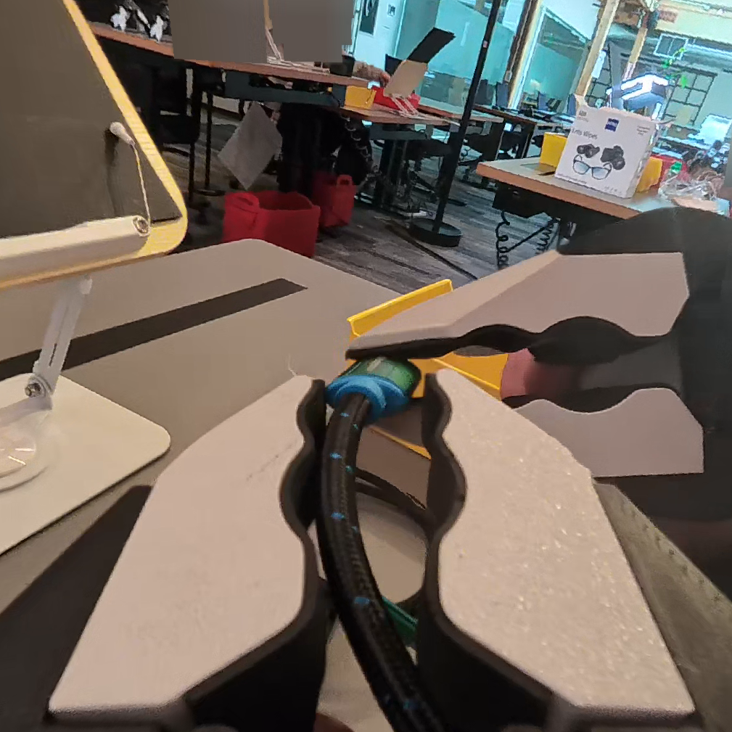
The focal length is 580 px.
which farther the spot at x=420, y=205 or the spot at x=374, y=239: the spot at x=420, y=205
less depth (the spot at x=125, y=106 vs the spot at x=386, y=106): the spot at x=125, y=106
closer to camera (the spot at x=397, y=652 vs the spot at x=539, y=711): the spot at x=539, y=711
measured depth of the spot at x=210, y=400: 56.0 cm
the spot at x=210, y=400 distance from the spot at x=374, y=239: 342.7 cm
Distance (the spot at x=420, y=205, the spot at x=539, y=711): 486.9 cm
